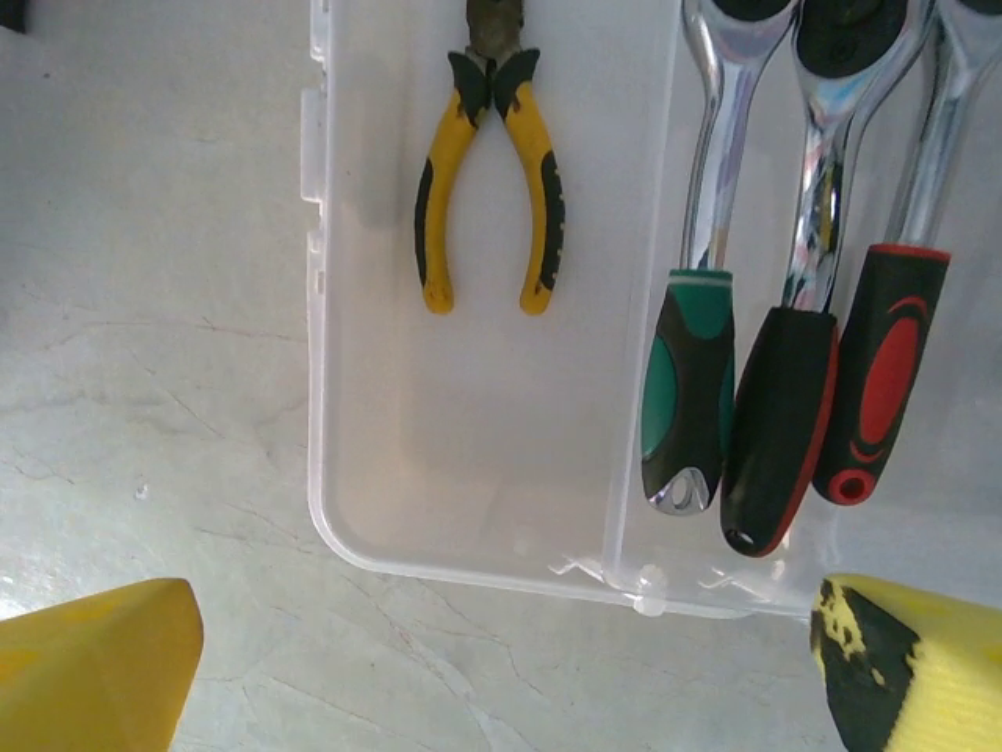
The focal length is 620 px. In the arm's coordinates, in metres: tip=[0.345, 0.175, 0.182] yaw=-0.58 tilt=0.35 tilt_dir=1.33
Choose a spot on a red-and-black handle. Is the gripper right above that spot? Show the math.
Red-and-black handle: at (788, 383)
Going straight down, the gripper lands at: (549, 410)
Error right in the image ≈ 0.064 m
Error up in the image ≈ 0.024 m
Image right, in the arm's axes = (cos(yaw), sin(yaw)) = (cos(-0.58), sin(-0.58)) = (0.836, -0.548)
Image up, in the arm's axes = (-sin(yaw), cos(yaw)) = (0.548, 0.836)
Move = error right × image right + error up × image up = 0.064 × (0.836, -0.548) + 0.024 × (0.548, 0.836) = (0.067, -0.015) m
Goal = tip + move = (0.345, 0.175) + (0.067, -0.015) = (0.412, 0.160) m
Distance to move = √(0.067² + (-0.015)²) = 0.069 m
Lined up (within 0.02 m)? 0.069 ≥ 0.02, so no
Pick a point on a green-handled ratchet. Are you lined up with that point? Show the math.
Green-handled ratchet: at (736, 35)
Going straight down, the gripper lands at: (549, 410)
Error right in the image ≈ 0.048 m
Error up in the image ≈ 0.108 m
Image right, in the arm's axes = (cos(yaw), sin(yaw)) = (cos(-0.58), sin(-0.58)) = (0.836, -0.548)
Image up, in the arm's axes = (-sin(yaw), cos(yaw)) = (0.548, 0.836)
Move = error right × image right + error up × image up = 0.048 × (0.836, -0.548) + 0.108 × (0.548, 0.836) = (0.099, 0.064) m
Goal = tip + move = (0.345, 0.175) + (0.099, 0.064) = (0.444, 0.239) m
Distance to move = √(0.099² + 0.064²) = 0.118 m
Lined up (within 0.02 m)? 0.118 ≥ 0.02, so no
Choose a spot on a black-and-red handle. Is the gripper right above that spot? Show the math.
Black-and-red handle: at (902, 278)
Going straight down, the gripper lands at: (549, 410)
Error right in the image ≈ 0.089 m
Error up in the image ≈ 0.050 m
Image right, in the arm's axes = (cos(yaw), sin(yaw)) = (cos(-0.58), sin(-0.58)) = (0.836, -0.548)
Image up, in the arm's axes = (-sin(yaw), cos(yaw)) = (0.548, 0.836)
Move = error right × image right + error up × image up = 0.089 × (0.836, -0.548) + 0.050 × (0.548, 0.836) = (0.102, -0.007) m
Goal = tip + move = (0.345, 0.175) + (0.102, -0.007) = (0.447, 0.168) m
Distance to move = √(0.102² + (-0.007)²) = 0.102 m
Lined up (within 0.02 m)? 0.102 ≥ 0.02, so no
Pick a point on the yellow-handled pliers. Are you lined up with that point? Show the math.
Yellow-handled pliers: at (495, 69)
Going straight down, the gripper lands at: (549, 410)
Error right in the image ≈ -0.019 m
Error up in the image ≈ 0.130 m
Image right, in the arm's axes = (cos(yaw), sin(yaw)) = (cos(-0.58), sin(-0.58)) = (0.836, -0.548)
Image up, in the arm's axes = (-sin(yaw), cos(yaw)) = (0.548, 0.836)
Move = error right × image right + error up × image up = -0.019 × (0.836, -0.548) + 0.130 × (0.548, 0.836) = (0.055, 0.119) m
Goal = tip + move = (0.345, 0.175) + (0.055, 0.119) = (0.400, 0.294) m
Distance to move = √(0.055² + 0.119²) = 0.131 m
Lined up (within 0.02 m)? 0.131 ≥ 0.02, so no
